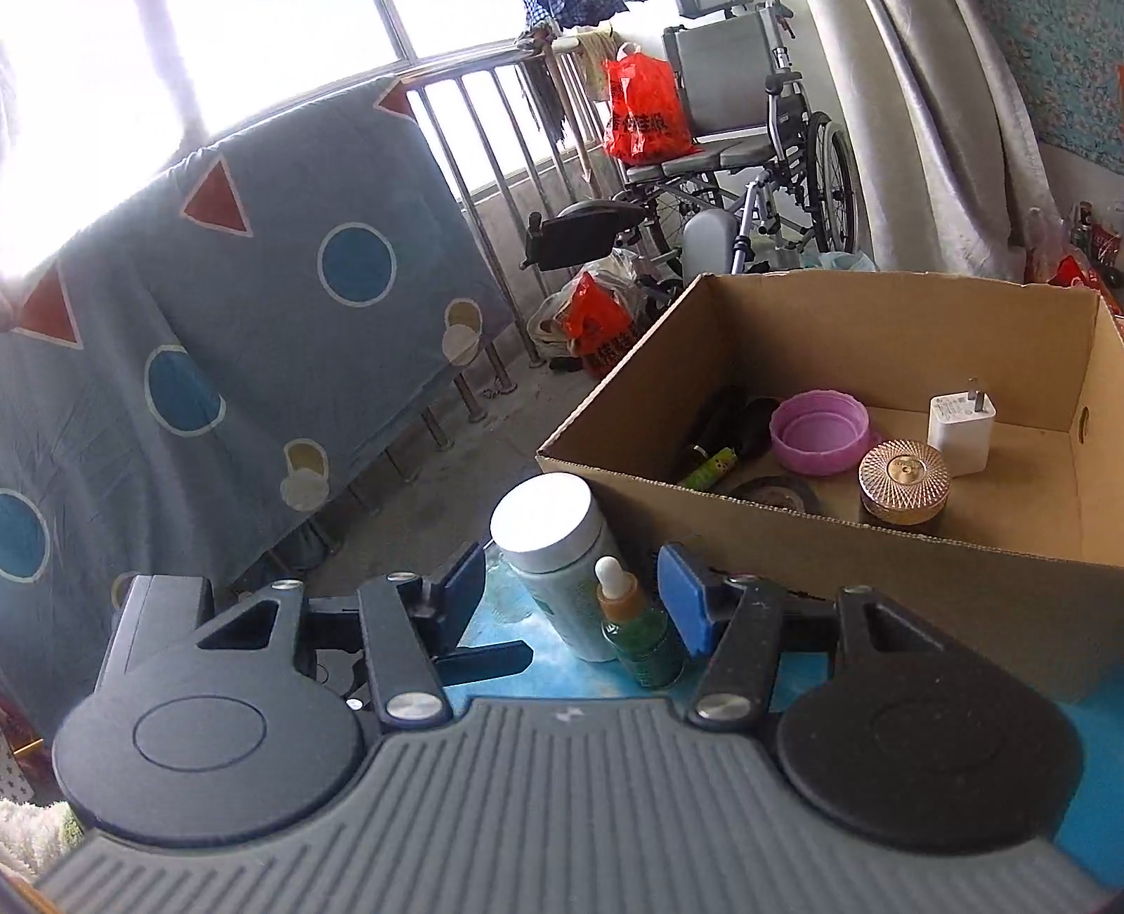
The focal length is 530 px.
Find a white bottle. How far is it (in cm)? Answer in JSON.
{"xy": [552, 534], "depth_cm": 24.3}
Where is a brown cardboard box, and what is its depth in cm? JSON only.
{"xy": [848, 325], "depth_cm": 34.2}
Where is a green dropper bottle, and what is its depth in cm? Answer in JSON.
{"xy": [641, 633], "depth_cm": 23.8}
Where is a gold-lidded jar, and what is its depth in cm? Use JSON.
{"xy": [903, 477], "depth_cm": 25.9}
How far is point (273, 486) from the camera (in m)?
1.143
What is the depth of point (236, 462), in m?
1.058
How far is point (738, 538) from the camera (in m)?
0.226
